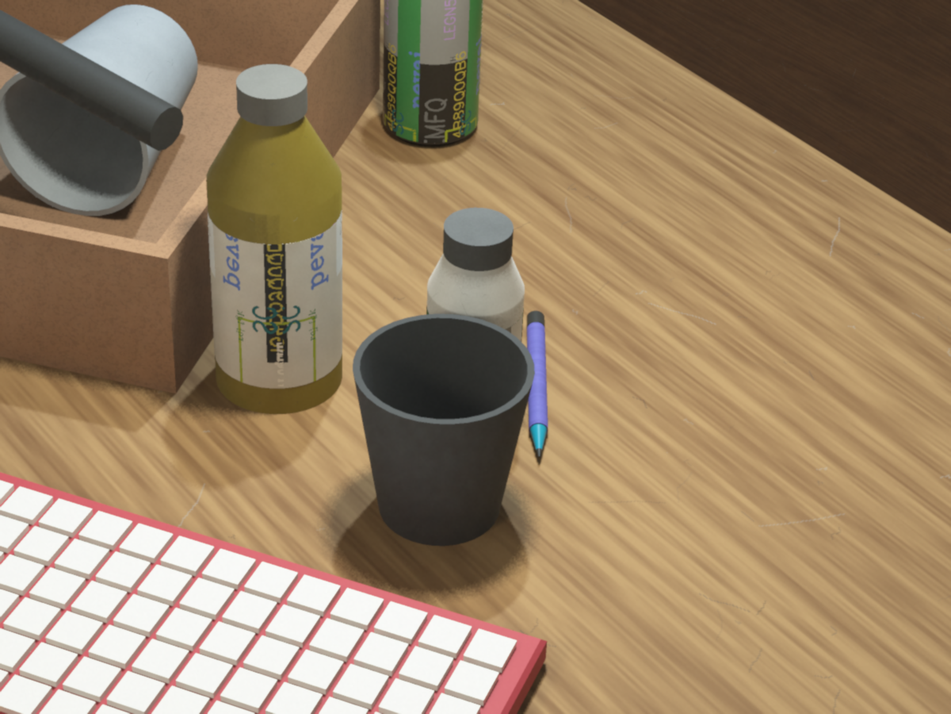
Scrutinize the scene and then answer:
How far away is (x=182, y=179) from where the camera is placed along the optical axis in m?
1.10

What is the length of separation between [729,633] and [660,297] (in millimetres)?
237

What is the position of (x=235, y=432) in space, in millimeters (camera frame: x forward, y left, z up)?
(941, 108, -34)

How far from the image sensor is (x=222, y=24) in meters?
1.19

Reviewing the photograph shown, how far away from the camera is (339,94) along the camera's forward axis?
1120 millimetres

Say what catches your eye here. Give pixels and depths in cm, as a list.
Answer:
- bottle (276, 251): 89.9 cm
- cup (82, 143): 110.4 cm

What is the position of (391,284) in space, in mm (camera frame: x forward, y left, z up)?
(1039, 42, 36)

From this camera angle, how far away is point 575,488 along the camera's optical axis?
0.92 m

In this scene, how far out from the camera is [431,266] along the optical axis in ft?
3.45

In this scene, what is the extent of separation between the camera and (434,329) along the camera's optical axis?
2.923 ft

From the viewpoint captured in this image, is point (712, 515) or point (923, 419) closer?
point (712, 515)

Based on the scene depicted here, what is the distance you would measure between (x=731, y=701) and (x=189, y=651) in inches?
8.38

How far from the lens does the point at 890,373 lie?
994 mm

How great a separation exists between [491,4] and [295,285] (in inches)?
16.70

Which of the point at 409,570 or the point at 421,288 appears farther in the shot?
the point at 421,288

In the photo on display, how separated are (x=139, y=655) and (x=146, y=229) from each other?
320 mm

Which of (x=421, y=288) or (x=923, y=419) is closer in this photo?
(x=923, y=419)

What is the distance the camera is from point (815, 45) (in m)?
3.21
